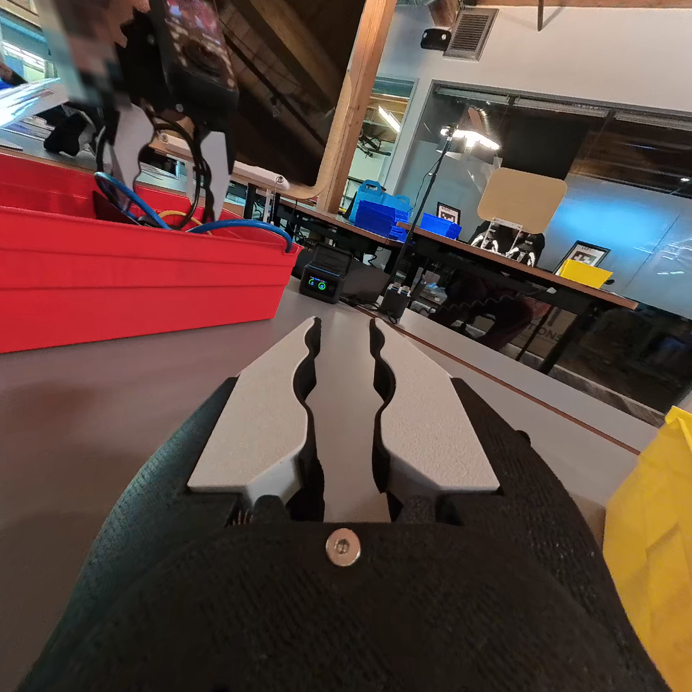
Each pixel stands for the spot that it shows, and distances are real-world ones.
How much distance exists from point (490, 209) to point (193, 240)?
163.9cm

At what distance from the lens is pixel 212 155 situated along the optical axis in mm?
296

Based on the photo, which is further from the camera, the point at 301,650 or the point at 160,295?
the point at 160,295

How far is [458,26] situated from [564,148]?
3.213m

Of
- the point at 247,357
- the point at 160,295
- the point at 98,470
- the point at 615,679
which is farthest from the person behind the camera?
the point at 247,357

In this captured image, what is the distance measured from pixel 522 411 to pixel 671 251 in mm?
3785

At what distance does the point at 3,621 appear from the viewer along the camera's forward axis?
0.102 metres

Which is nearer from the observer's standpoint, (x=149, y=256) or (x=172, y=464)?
(x=172, y=464)

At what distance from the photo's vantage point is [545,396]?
463 mm

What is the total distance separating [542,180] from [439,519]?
5.666ft

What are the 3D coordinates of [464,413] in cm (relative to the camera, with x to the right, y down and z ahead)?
(3.3, 1.9, 8.2)

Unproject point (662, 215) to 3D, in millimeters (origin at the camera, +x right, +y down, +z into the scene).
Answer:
(2945, -1215, 2701)

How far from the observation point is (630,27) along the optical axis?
8.268ft

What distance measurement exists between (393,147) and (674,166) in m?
2.758

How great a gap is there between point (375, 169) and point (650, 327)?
3.769 meters

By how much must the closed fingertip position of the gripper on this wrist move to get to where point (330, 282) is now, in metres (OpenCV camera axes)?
(-0.027, -0.100, 0.361)

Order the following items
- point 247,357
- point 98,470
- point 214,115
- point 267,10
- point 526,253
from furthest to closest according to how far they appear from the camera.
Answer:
point 526,253
point 267,10
point 247,357
point 214,115
point 98,470

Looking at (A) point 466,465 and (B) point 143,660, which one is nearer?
(B) point 143,660

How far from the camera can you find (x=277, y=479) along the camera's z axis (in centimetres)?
6.7

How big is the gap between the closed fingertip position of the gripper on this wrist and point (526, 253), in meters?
2.019

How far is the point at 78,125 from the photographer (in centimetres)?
62.8

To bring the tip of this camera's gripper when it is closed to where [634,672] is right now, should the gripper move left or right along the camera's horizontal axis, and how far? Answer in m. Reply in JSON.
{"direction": "right", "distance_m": 0.040}

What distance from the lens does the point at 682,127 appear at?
255.0 centimetres

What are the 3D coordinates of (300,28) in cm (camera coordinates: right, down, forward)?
(-7.6, -52.7, 48.2)

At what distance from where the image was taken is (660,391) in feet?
9.770

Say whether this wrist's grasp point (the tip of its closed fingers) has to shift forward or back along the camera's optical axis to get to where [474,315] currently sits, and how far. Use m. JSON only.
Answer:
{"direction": "forward", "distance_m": 1.522}

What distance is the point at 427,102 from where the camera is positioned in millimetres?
3449
